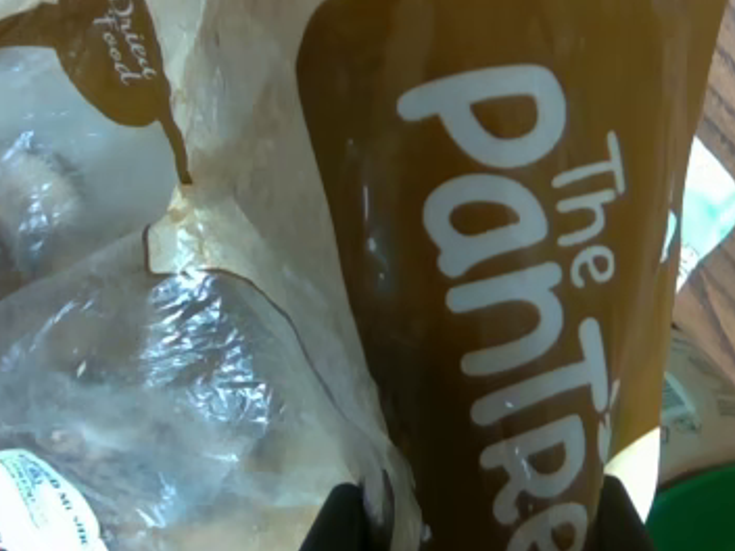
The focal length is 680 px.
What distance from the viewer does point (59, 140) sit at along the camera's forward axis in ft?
0.42

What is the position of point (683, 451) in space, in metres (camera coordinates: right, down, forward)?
(0.071, 0.040, 0.144)

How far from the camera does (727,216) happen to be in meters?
0.17

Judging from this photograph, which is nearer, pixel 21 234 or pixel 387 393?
pixel 387 393

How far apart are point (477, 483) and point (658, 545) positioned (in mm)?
91

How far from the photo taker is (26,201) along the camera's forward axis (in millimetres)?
130

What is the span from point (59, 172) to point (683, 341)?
16.4 cm

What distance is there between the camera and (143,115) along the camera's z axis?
0.412 feet

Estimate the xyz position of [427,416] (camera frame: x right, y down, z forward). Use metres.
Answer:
(0.006, 0.013, 0.064)

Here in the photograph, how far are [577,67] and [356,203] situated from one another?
0.02 metres

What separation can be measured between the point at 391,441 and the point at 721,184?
0.13m

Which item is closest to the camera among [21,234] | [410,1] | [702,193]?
[410,1]

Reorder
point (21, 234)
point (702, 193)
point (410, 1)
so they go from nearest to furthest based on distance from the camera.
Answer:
point (410, 1), point (21, 234), point (702, 193)

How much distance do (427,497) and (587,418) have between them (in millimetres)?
17

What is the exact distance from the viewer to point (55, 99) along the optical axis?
128 mm

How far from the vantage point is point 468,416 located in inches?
2.45

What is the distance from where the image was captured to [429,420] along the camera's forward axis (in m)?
0.06

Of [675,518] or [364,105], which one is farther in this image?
[675,518]

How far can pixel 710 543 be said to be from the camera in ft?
0.41

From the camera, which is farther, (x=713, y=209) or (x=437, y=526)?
(x=713, y=209)

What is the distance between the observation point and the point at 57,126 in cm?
12.9

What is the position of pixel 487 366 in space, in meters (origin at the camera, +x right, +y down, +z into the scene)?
(0.011, 0.008, 0.061)
